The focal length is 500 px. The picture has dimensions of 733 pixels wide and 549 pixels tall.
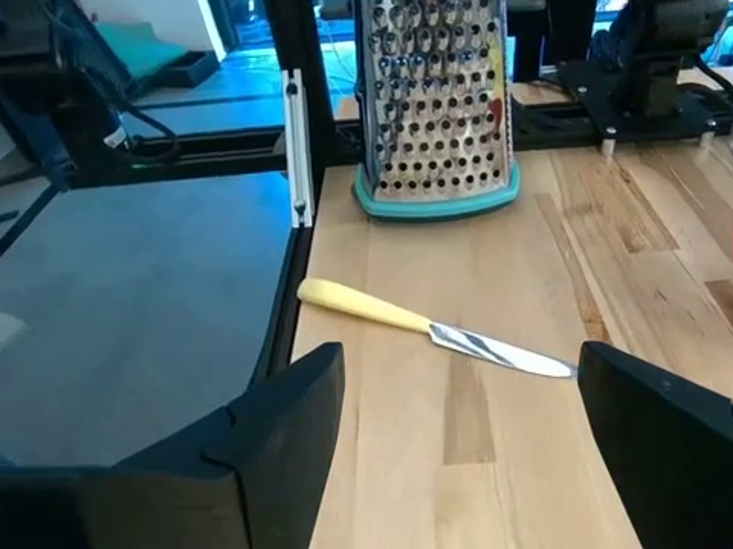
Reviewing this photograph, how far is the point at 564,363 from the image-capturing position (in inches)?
12.63

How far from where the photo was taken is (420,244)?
43.2 centimetres

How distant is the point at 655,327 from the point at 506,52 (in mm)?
234

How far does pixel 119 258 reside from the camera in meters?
1.97

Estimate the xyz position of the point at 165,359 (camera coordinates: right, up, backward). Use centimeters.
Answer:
(-59.3, -25.4, -155.2)

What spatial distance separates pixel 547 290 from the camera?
0.37 meters

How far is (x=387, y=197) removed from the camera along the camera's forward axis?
44.2 cm

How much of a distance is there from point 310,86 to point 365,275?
210 mm

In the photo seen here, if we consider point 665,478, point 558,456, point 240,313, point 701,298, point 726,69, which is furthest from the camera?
point 240,313

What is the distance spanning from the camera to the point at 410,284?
399 millimetres

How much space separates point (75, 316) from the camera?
5.746ft

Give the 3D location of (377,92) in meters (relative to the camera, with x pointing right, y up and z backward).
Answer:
(0.010, 0.146, -0.396)

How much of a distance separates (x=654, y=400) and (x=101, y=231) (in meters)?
2.34

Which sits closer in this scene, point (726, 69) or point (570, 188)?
point (570, 188)

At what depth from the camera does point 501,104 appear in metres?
0.39

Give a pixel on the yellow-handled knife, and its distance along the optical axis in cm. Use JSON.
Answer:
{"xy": [429, 331], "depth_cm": 35.5}

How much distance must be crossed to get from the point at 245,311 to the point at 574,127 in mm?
1326

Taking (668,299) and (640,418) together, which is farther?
(668,299)
